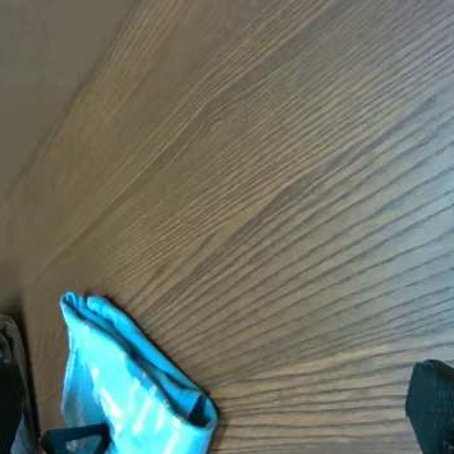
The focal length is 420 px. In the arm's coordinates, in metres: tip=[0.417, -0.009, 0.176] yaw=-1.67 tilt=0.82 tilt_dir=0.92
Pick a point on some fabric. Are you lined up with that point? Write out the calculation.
Fabric: at (129, 390)
Spot straight below the gripper: (441, 284)
Error right in the picture ≈ -0.265 m
Error up in the picture ≈ -0.133 m
Picture right, in the arm's axes = (cos(yaw), sin(yaw)) = (cos(-1.67), sin(-1.67)) = (-0.099, -0.995)
Picture up, in the arm's axes = (-sin(yaw), cos(yaw)) = (0.995, -0.099)
Move = error right · picture right + error up · picture up = -0.265 · (-0.099, -0.995) + (-0.133) · (0.995, -0.099) = (-0.106, 0.277) m
Goal = tip + move = (0.417, -0.009) + (-0.106, 0.277) = (0.311, 0.268) m
Distance to move = √((-0.106)² + 0.277²) = 0.297 m
Lined up (within 0.02 m)? 0.297 ≥ 0.02, so no
